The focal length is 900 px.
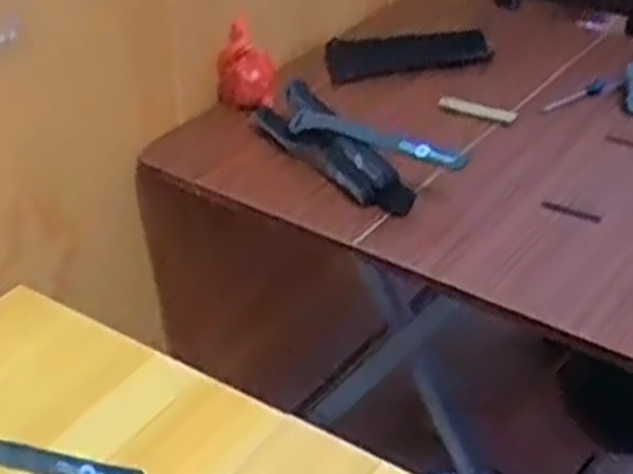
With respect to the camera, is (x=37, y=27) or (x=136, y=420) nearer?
(x=136, y=420)

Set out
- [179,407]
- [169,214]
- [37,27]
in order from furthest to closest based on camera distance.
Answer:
[169,214]
[37,27]
[179,407]

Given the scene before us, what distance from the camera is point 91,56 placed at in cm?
89.0

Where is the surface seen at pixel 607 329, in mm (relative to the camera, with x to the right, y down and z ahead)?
(283, 90, 890)

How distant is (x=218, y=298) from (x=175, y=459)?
1.270 ft

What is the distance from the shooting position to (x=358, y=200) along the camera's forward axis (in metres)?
0.847

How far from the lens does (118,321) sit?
39.87 inches

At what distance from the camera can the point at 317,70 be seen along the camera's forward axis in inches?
43.56

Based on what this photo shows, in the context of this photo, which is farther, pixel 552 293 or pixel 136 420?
pixel 552 293

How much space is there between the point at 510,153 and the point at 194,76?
35.2cm

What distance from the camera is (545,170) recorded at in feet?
3.026

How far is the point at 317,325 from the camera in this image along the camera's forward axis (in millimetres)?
1019

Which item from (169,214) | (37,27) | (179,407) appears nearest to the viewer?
(179,407)

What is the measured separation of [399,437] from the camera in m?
1.030

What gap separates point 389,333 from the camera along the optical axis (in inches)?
37.57

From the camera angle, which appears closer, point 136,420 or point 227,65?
point 136,420

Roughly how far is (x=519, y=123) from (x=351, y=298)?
258mm

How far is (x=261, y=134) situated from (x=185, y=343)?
0.999 feet

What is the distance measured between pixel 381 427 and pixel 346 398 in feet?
0.172

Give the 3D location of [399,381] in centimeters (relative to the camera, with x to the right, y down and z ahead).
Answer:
(9.0, 15.8, 98.6)

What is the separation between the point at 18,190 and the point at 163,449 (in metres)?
0.315

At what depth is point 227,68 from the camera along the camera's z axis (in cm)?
99.5

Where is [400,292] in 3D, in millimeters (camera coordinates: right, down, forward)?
(86, 57, 923)
